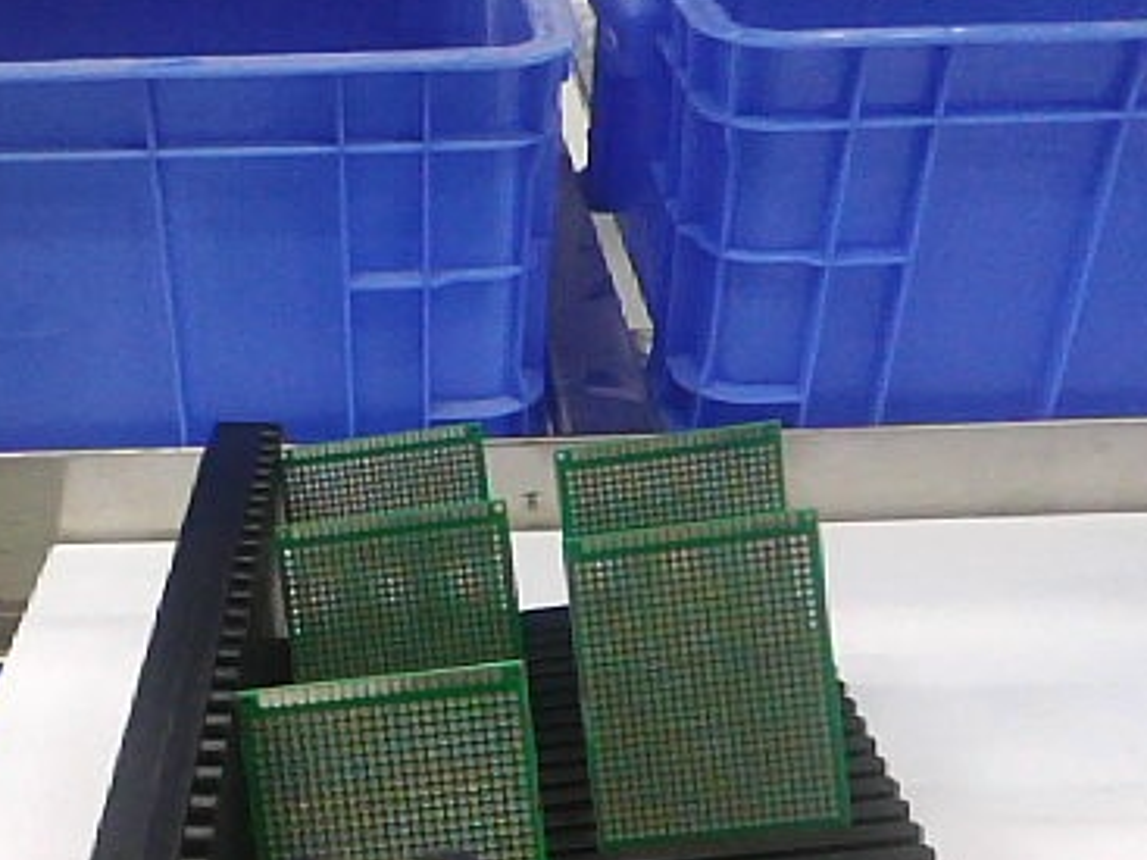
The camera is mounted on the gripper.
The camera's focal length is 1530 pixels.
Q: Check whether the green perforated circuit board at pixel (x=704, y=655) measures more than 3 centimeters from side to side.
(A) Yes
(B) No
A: A
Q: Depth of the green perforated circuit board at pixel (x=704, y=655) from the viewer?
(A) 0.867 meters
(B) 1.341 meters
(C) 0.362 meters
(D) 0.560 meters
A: C
